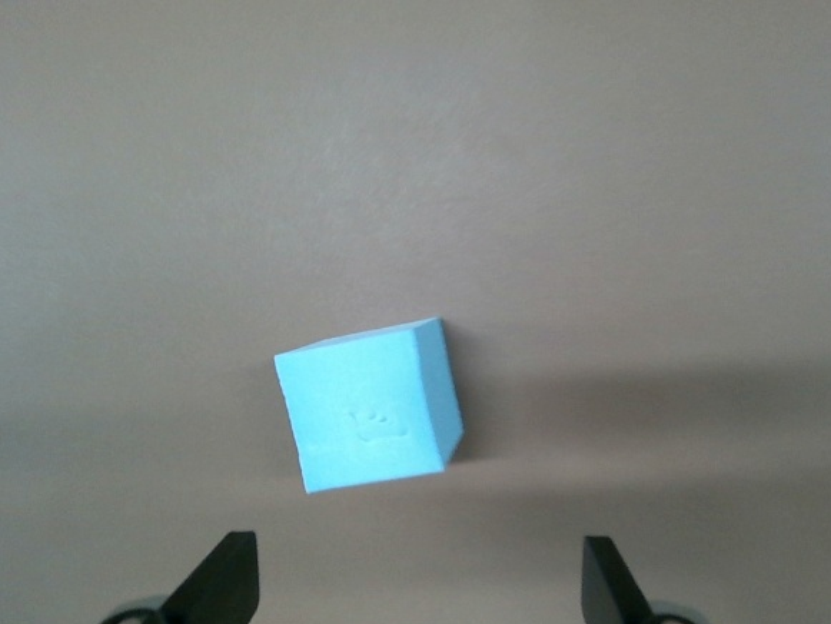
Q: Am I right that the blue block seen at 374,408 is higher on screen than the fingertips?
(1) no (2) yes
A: 2
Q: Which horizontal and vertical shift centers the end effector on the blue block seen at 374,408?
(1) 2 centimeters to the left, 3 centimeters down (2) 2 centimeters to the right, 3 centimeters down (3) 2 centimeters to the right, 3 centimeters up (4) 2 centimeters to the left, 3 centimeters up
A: 4
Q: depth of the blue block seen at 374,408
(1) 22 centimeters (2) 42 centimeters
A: 1
